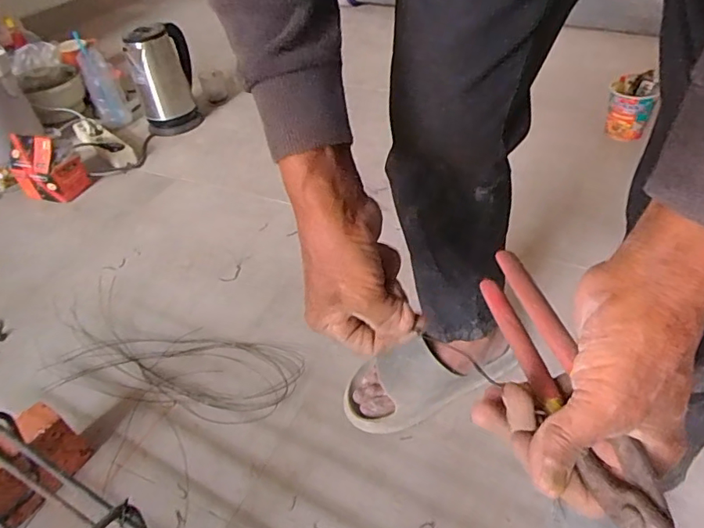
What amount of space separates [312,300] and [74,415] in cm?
57.3

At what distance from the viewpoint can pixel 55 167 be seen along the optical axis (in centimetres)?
110.8

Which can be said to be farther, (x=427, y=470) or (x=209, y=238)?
(x=209, y=238)

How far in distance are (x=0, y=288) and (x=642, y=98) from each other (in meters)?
1.354

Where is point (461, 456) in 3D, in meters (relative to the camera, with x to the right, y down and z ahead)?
(0.140, 0.247, 0.643)

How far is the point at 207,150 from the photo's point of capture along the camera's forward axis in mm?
1276

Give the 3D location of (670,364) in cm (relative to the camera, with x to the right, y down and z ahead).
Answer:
(14.3, 4.5, 22.2)

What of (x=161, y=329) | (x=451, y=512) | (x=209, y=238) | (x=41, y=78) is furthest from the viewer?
(x=41, y=78)

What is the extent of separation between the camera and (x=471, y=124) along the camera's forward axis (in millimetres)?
409

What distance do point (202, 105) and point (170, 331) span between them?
827 mm

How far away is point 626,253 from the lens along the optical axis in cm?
24.6

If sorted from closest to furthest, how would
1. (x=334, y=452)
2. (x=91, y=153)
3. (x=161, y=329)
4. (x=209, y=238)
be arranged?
(x=334, y=452), (x=161, y=329), (x=209, y=238), (x=91, y=153)

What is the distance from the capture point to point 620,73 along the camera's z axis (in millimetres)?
1119

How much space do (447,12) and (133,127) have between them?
4.009 ft

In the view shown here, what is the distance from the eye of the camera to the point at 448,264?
21.18 inches

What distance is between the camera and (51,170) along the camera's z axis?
1.108m

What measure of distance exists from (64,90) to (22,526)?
3.857 feet

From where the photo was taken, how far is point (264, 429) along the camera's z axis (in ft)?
2.246

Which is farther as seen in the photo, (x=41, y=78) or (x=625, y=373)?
(x=41, y=78)

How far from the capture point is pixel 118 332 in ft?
2.736

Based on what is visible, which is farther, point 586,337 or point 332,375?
point 332,375

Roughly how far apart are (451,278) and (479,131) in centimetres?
19.0

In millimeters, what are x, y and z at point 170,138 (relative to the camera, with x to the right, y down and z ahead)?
(-479, -334, 1342)
